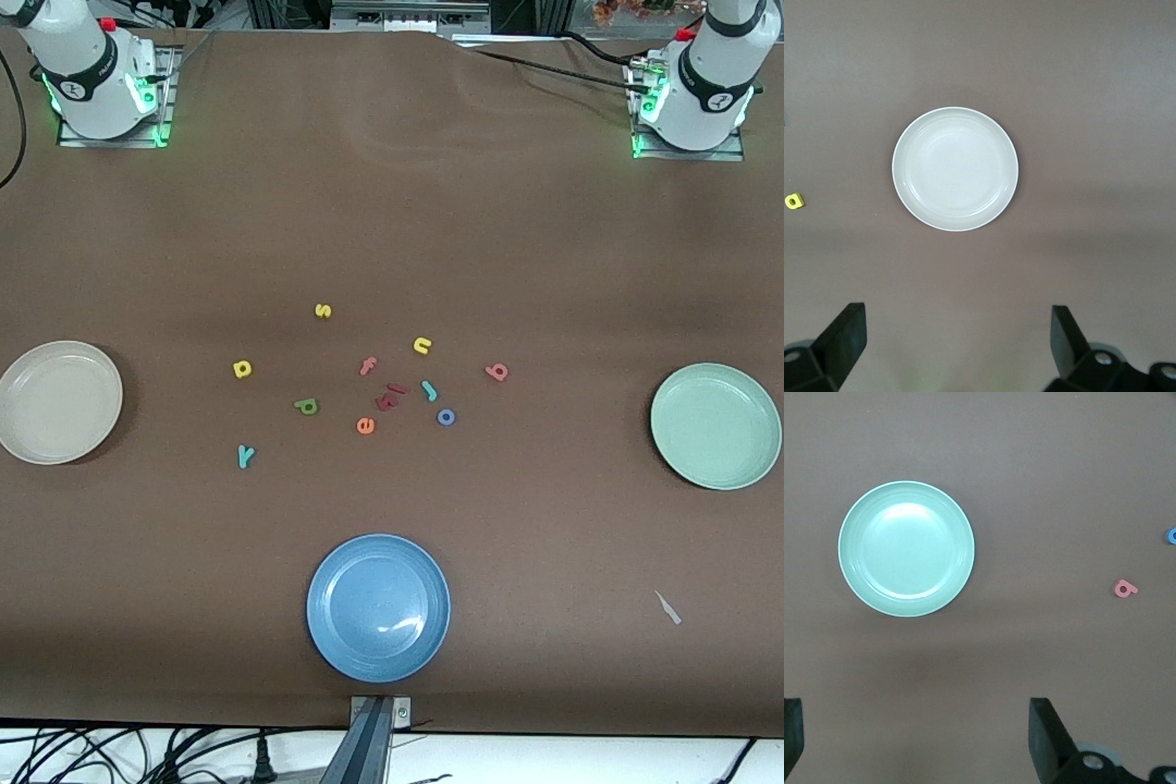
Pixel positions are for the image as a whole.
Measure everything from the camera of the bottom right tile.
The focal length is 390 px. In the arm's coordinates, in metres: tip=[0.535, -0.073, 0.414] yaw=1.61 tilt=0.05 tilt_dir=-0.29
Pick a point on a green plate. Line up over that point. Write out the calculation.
Green plate: at (905, 548)
Going straight down, the gripper lands at: (939, 565)
Error right in the picture ~ -0.050 m
Error up in the picture ~ 0.026 m
Picture right, in the arm's axes = (cos(yaw), sin(yaw)) = (cos(1.61), sin(1.61)) = (-0.039, 0.999)
Picture up, in the arm's axes = (-sin(yaw), cos(yaw)) = (-0.999, -0.039)
Move = error right * picture right + error up * picture up = -0.050 * (-0.039, 0.999) + 0.026 * (-0.999, -0.039) = (-0.024, -0.051) m
New position = tip + move = (0.535, -0.073) + (-0.024, -0.051) = (0.511, -0.124) m
Length of the move = sqrt((-0.024)**2 + (-0.051)**2) = 0.056 m
Lined up before the move (within 0.02 m)? 0.056 >= 0.02, so no
